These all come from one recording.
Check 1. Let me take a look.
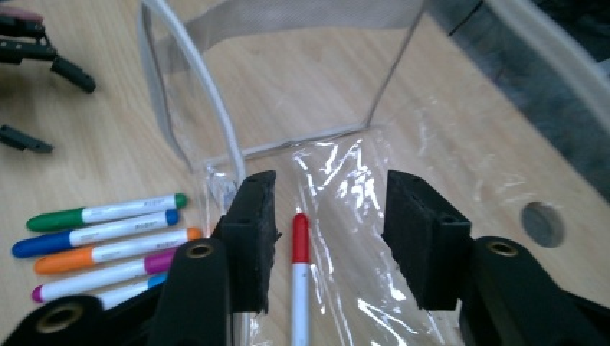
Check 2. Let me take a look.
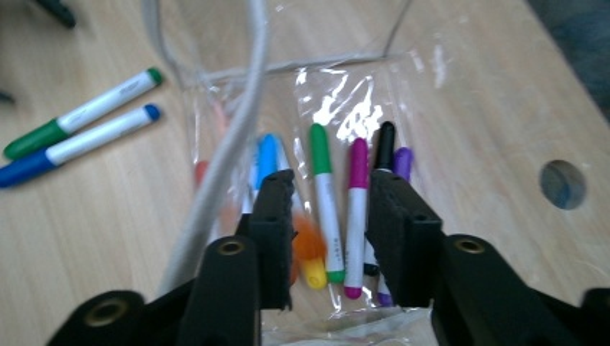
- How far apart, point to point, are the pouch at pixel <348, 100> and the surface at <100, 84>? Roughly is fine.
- 23cm.
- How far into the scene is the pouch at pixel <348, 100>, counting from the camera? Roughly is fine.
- 30cm.
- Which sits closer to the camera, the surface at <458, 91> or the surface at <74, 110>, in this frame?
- The surface at <74, 110>.
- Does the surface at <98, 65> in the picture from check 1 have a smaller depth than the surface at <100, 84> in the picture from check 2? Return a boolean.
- False
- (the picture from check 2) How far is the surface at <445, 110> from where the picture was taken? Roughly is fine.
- 31cm.
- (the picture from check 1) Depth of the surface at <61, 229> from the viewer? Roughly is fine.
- 28cm.
